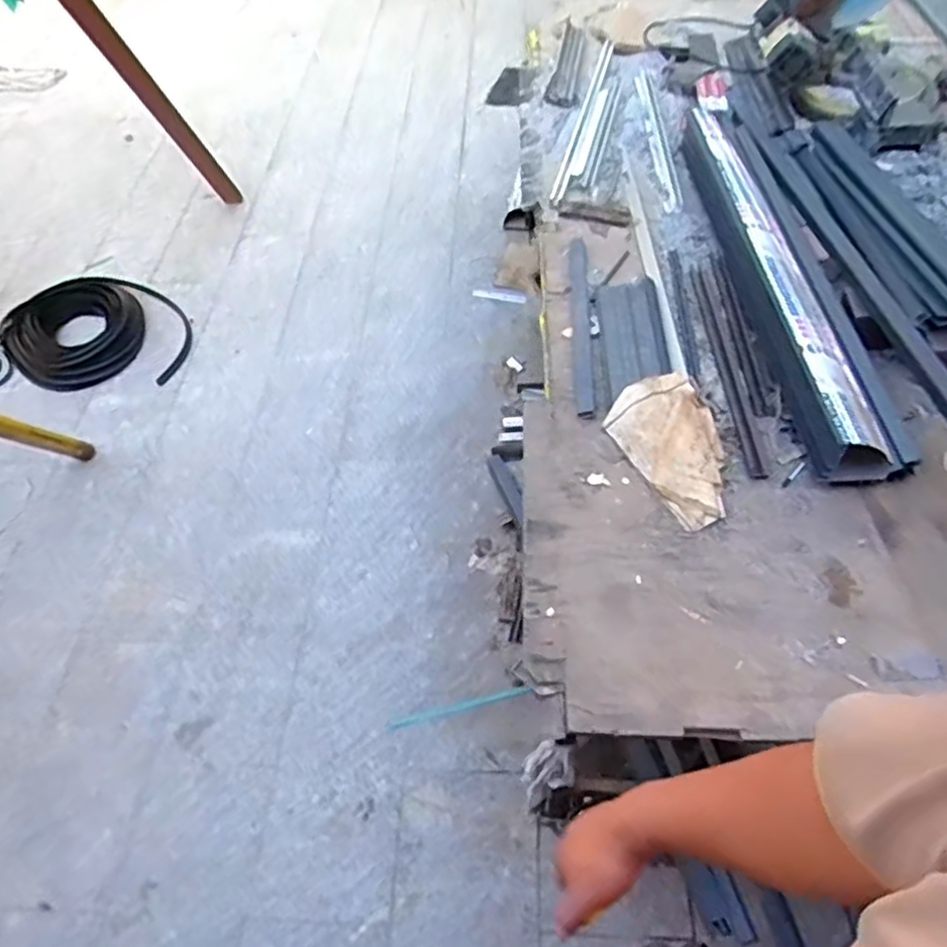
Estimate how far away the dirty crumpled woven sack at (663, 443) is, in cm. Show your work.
Opposite edges: (624, 389), (725, 517)
Real span ≈ 27.1 cm
Span in pixels = √((725 − 624)² + (517 − 389)²) = 163 px
Focal length ≈ 700 px
Distance from the camera = focal length × real span / span in pixels = 700 × 27.1 / 163 = 116.4 cm
